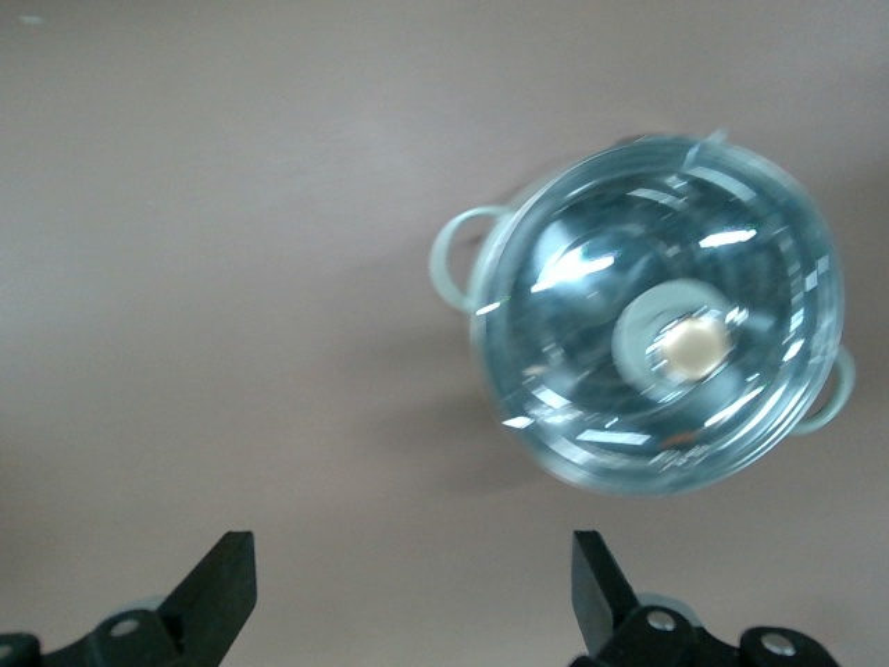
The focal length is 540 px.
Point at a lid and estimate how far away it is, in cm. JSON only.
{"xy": [659, 316], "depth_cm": 32.2}
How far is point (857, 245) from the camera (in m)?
0.476
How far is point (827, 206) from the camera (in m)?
0.470
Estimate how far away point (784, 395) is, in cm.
38.0
